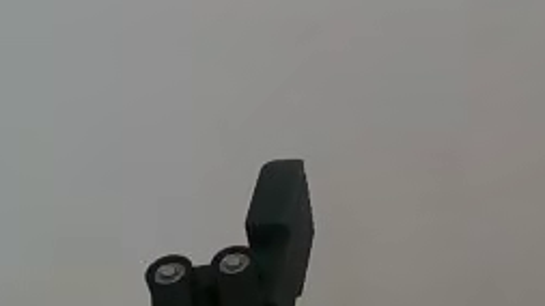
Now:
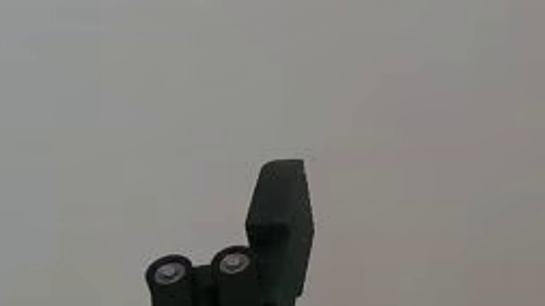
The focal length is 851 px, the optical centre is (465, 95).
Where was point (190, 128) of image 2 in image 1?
[179, 124]
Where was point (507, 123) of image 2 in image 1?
[496, 121]
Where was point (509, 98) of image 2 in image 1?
[499, 96]
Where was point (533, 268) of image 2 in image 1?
[522, 266]
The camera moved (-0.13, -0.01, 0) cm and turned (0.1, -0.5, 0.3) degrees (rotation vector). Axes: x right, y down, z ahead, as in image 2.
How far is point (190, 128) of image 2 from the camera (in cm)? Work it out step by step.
Same point in image 1: (179, 124)
Lens distortion: small
With the camera's turn undone = (179, 124) rotated by (-0.1, 0.5, -0.3) degrees = (187, 127)
Parallax in x = 187 - 190 = -3 px, too small to triangulate
Depth by eye ≈ 36.2 cm
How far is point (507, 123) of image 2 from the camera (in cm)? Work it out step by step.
Same point in image 1: (496, 121)
Lens distortion: small
With the camera's turn undone = (496, 121) rotated by (-0.1, 0.5, -0.3) degrees = (504, 122)
Parallax in x = 504 - 507 = -3 px, too small to triangulate
Depth by eye ≈ 39.9 cm
